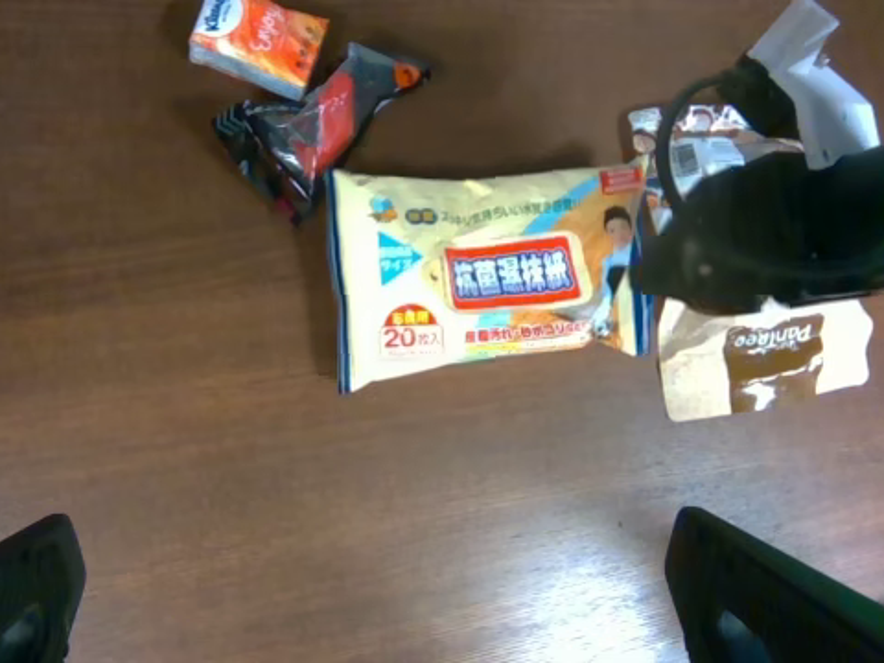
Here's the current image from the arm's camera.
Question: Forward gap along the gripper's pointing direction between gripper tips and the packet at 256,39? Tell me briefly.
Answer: The packet at 256,39 is 32.7 cm ahead.

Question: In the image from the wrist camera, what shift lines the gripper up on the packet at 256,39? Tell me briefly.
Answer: Correction is 7.3 cm to the left and 7.3 cm up.

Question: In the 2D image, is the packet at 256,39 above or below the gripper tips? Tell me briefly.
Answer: In the 2D image, the packet at 256,39 is above the gripper tips.

